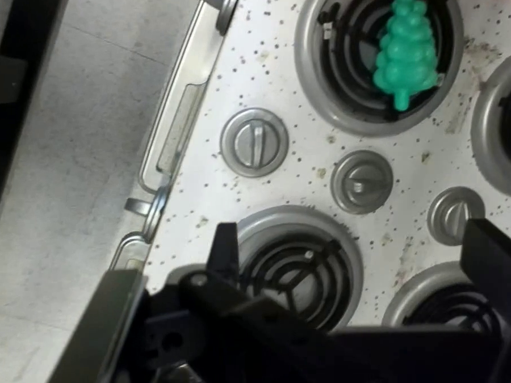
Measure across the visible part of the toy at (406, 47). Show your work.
Physical size ≈ 4.0 cm
Opposite edges: (377, 52), (435, 44)
Size in pixels = √((435 - 377)² + (52 - 44)²) = 59 px
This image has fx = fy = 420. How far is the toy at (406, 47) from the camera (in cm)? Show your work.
Distance = focal length · physical size / size in pixels = 420 · 4.0 / 59 = 28.5 cm
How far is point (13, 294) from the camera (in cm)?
85.0
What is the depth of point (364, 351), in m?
0.083
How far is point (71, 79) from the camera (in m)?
0.806
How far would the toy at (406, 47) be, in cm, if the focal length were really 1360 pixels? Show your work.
Distance = focal length · physical size / size in pixels = 1360 · 4.0 / 59 = 92.2 cm
